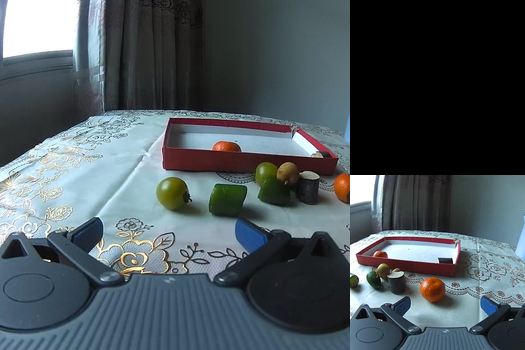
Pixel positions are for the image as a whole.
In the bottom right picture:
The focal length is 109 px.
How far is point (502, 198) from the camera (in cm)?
78.6
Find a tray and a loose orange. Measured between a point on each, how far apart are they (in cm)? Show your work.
Tray: at (420, 267), depth ≈ 24.4 cm
Loose orange: at (432, 289), depth ≈ 16.9 cm
Gap in the image plane ≈ 5.2 cm
Depth gap = 24.4 − 16.9 = 7.5 cm
Distance = √(gap in the image plane² + depth gap²) = √(5.2² + 7.5²) = 9.1 cm
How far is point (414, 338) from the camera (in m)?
0.05
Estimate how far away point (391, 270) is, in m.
0.26
